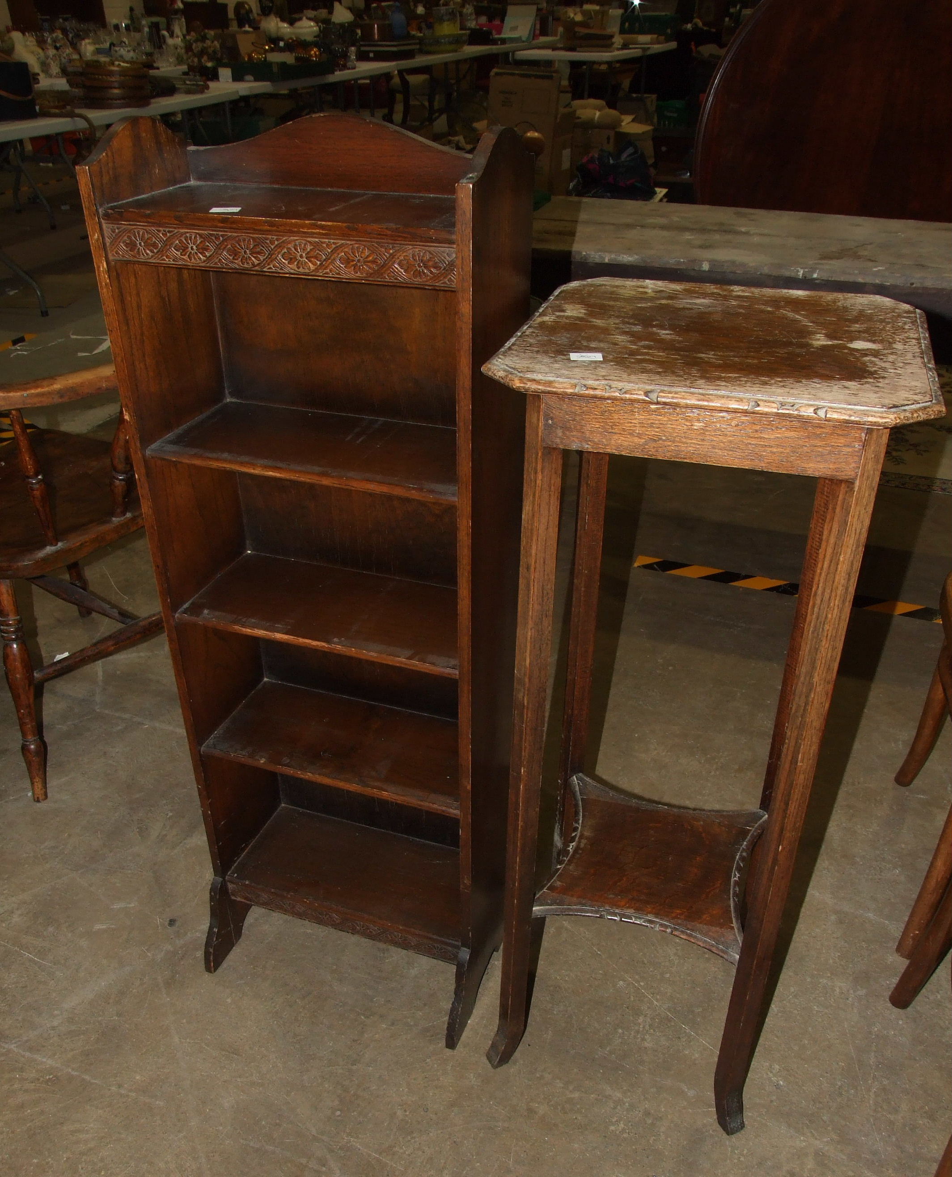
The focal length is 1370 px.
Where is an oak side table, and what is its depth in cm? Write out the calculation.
Position in the image: (719, 419)
Edges: (725, 1131), (731, 290)
Size in the image = sqrt((731 - 725)^2 + (1131 - 290)^2) = 841 px
Physical size ≈ 91.7 cm
Distance from the camera = focal length * physical size / size in the image = 1370 * 91.7 / 841 = 149.4 cm
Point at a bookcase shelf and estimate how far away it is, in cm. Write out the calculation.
Position in the image: (332, 510)
Edges: (289, 129), (452, 1039)
Size in the image = sqrt((452 - 289)^2 + (1039 - 129)^2) = 924 px
Physical size ≈ 115.5 cm
Distance from the camera = focal length * physical size / size in the image = 1370 * 115.5 / 924 = 171.2 cm
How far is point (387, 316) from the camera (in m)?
1.673
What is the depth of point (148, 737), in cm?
230.5
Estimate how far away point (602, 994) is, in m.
1.880
